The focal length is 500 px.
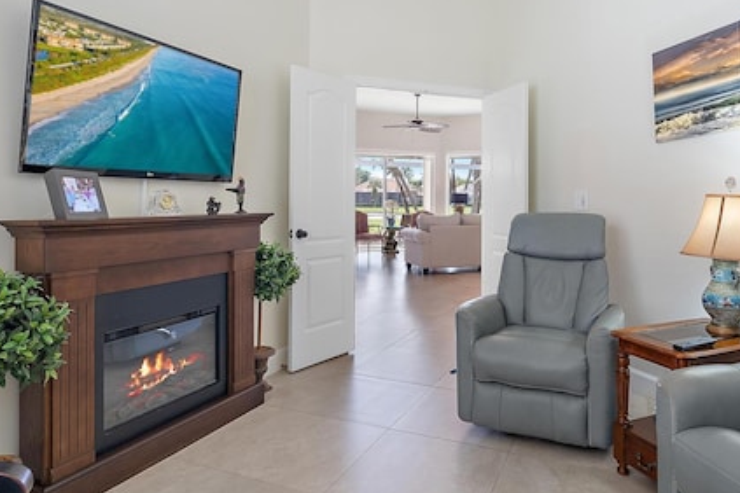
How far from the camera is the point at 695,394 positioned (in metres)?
1.49

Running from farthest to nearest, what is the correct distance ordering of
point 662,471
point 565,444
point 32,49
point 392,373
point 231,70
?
point 392,373 > point 231,70 > point 565,444 > point 32,49 > point 662,471

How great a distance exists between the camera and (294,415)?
294 cm

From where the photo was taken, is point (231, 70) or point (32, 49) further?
point (231, 70)

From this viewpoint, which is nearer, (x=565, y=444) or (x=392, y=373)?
(x=565, y=444)

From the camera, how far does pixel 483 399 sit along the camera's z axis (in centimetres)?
250

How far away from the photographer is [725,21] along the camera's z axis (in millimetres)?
2272

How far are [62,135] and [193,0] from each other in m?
1.22

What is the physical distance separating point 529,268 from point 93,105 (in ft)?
7.91

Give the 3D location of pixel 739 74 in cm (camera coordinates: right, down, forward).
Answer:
(182, -85, 222)

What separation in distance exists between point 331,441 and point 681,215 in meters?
2.23

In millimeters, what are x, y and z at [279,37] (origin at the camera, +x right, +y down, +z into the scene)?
(-636, -1503, 3560)

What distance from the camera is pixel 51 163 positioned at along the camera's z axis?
2.17 m

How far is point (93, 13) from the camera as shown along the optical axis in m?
2.38

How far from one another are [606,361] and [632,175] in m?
1.34

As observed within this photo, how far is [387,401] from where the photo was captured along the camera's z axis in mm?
3074

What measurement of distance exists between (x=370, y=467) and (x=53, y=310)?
1406 mm

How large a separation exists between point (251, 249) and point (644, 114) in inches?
98.7

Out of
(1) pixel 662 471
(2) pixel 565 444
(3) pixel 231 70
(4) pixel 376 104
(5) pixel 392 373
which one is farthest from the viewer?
(4) pixel 376 104

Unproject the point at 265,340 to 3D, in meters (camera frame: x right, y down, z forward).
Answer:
(-0.72, 0.65, 3.69)

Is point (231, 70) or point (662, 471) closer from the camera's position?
point (662, 471)

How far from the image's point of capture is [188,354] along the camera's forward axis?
2.79 meters

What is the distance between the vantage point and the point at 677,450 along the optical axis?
4.75 feet
